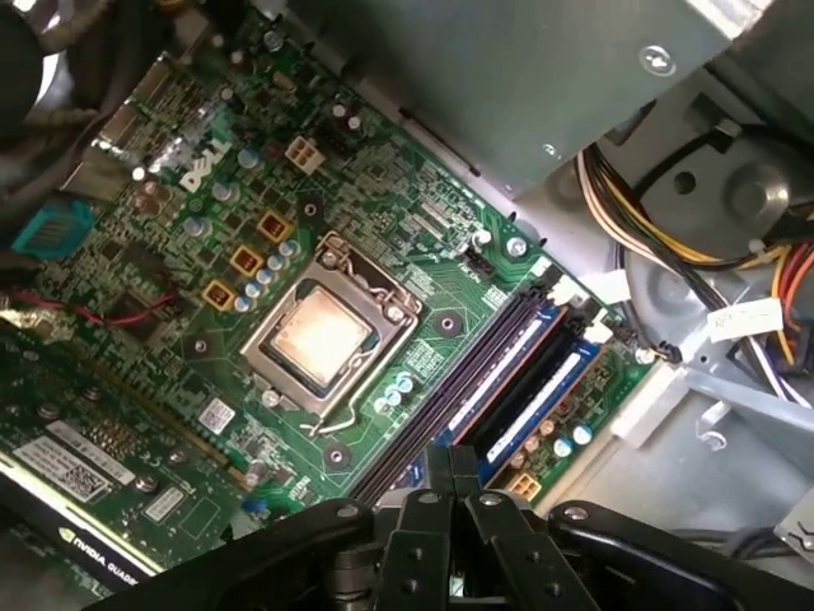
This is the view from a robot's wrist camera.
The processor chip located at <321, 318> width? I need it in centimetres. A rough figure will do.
3
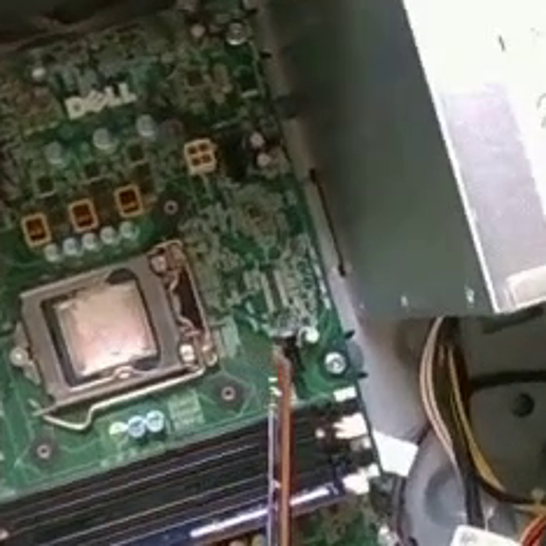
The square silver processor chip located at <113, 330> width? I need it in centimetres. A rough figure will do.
5
